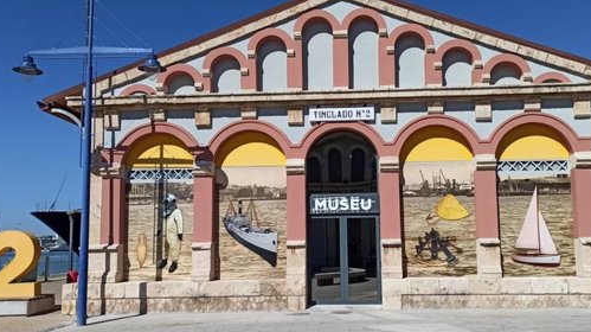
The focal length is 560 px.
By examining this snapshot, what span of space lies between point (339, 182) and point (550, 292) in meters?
11.5

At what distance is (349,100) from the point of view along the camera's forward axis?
13855 millimetres

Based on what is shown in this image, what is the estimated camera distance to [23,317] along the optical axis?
13948 millimetres

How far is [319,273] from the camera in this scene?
15.0m

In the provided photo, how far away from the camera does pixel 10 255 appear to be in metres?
55.7

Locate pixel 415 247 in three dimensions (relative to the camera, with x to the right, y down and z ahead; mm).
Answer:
(2944, 1996, 13590)

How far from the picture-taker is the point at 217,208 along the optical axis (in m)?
14.1

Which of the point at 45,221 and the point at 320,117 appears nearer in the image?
the point at 320,117

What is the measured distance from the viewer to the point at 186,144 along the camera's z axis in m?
14.2

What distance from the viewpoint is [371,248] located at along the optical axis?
17031mm

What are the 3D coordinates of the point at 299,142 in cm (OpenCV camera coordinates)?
(9, -58, 1403)

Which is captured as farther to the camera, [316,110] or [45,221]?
[45,221]

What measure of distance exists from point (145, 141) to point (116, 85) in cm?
164

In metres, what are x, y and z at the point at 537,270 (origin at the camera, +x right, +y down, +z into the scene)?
(5.87, 2.54, 13.29)

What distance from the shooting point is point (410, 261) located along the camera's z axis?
44.5 feet

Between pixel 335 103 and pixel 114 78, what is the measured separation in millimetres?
5777

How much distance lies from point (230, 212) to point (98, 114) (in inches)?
166

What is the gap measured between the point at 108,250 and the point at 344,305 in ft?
19.5

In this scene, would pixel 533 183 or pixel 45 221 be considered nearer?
pixel 533 183

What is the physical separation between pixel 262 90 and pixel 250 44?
1220 mm

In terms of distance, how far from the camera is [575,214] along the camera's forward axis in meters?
13.3
